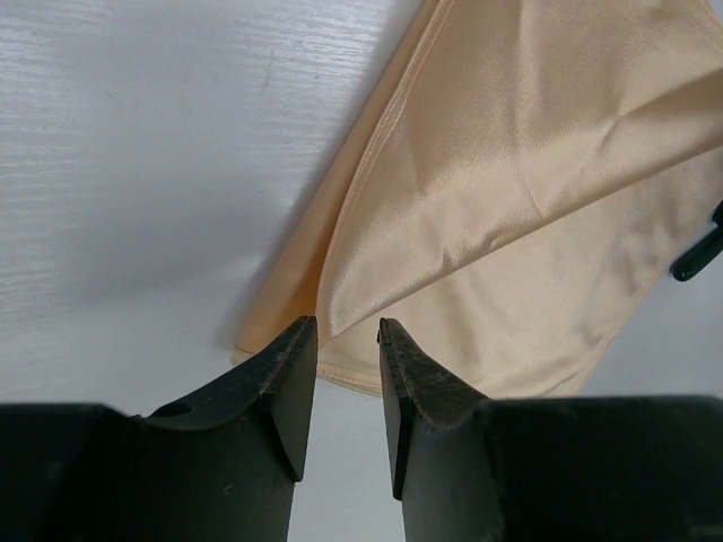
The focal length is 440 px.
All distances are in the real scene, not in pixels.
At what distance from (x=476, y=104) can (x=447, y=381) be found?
0.462 ft

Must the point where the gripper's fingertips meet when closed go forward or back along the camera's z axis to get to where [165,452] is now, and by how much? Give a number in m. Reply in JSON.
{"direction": "back", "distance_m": 0.105}

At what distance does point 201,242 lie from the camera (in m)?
0.166

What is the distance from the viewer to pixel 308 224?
0.593ft

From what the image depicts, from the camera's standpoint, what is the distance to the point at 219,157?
15.7 centimetres

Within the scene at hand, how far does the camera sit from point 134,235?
0.155 meters

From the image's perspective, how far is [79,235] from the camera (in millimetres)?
147

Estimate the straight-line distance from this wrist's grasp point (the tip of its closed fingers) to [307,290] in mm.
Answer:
48

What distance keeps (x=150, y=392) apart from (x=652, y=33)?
0.287 metres

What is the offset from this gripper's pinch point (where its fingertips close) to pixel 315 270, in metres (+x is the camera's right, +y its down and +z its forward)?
(-0.015, -0.019, 0.040)

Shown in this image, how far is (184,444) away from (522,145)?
0.203 meters

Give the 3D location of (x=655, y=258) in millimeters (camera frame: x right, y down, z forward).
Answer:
(199, -13, 299)

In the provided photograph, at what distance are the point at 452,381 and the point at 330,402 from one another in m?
0.145

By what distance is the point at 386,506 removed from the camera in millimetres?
280

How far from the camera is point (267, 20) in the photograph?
0.480ft

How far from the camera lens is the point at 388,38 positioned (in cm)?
16.5

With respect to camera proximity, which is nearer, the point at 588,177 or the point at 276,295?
the point at 276,295

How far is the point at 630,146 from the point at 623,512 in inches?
10.37

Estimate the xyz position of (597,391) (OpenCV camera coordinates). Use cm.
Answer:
(17.9, 8.8, 33.8)

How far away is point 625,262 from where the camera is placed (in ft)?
0.933

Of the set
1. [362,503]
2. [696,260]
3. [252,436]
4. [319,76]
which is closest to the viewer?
[252,436]

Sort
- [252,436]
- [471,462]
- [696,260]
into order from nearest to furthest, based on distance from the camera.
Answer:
[471,462]
[252,436]
[696,260]

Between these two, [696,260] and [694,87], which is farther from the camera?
[696,260]

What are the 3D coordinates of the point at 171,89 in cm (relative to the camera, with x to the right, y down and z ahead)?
(-6.3, -6.1, 14.2)

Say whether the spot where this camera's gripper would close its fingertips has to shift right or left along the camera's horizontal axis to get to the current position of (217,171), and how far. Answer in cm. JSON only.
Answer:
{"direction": "left", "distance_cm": 4.7}

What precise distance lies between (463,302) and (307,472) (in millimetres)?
124

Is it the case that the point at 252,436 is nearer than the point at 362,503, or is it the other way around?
the point at 252,436
